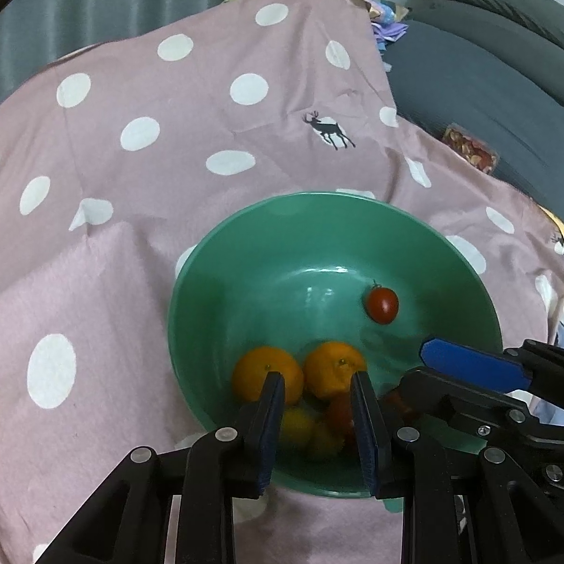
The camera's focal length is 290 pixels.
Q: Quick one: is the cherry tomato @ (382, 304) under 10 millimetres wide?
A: No
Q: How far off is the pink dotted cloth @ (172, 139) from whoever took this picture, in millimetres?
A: 356 millimetres
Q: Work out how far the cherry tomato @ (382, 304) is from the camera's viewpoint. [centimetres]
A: 23.5 centimetres
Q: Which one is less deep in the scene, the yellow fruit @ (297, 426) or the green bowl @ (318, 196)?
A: The yellow fruit
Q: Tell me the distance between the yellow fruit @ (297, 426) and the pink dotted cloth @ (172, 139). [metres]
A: 0.440 metres
